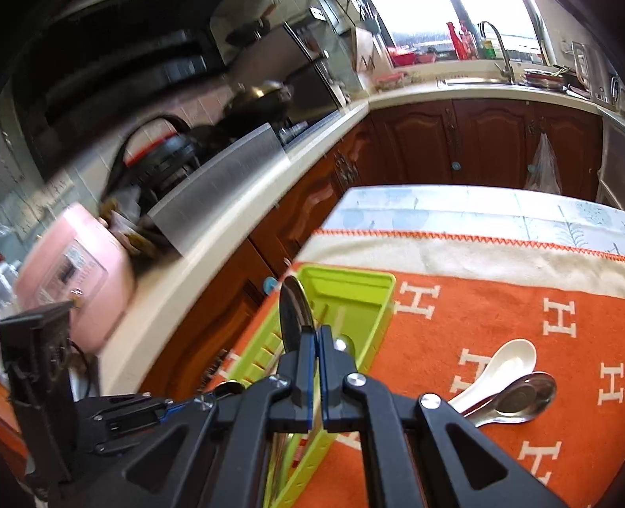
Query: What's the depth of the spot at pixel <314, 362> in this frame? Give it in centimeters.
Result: 9.1
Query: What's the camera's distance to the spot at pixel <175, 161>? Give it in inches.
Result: 17.2
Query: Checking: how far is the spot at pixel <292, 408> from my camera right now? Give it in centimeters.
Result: 6.7
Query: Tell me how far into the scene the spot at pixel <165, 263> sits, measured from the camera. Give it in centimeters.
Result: 37.6
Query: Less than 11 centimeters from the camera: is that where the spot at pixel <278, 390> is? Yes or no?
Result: yes
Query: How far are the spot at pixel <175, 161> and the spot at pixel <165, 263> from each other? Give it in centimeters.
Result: 22.9
